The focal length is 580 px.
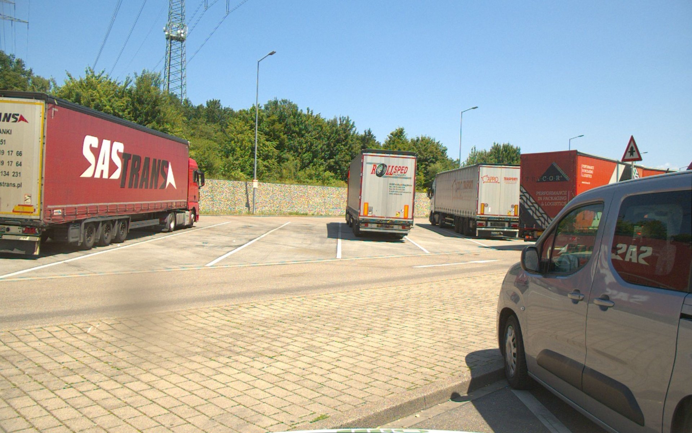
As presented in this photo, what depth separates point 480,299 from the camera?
31.5ft

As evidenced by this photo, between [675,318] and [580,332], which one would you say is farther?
[580,332]

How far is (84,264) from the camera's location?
14.6m

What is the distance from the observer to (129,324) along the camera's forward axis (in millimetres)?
6755

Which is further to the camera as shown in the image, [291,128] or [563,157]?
[291,128]

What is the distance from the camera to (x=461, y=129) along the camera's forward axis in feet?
227

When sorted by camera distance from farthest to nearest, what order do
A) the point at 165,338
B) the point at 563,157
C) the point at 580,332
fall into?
the point at 563,157
the point at 165,338
the point at 580,332

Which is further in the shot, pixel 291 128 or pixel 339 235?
pixel 291 128

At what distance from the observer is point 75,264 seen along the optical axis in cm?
1458

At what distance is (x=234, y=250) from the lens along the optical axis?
64.1 ft

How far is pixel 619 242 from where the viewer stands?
142 inches

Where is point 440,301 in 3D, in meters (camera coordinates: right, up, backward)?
(1.42, -1.33, -9.22)

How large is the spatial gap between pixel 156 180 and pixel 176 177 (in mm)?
2739

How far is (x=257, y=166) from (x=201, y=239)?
95.4 ft

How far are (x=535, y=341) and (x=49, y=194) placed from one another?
13766 mm

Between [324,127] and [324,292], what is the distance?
50161mm

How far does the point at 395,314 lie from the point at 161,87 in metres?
43.8

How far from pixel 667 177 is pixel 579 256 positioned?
50.3 inches

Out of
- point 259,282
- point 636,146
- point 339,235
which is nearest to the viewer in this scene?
point 259,282

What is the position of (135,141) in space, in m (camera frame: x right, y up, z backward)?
(-7.73, 2.42, -20.82)

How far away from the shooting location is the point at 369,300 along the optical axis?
905 cm

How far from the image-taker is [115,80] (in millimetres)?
44287

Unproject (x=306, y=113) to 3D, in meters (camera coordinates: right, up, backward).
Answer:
(-4.59, 9.55, -58.78)
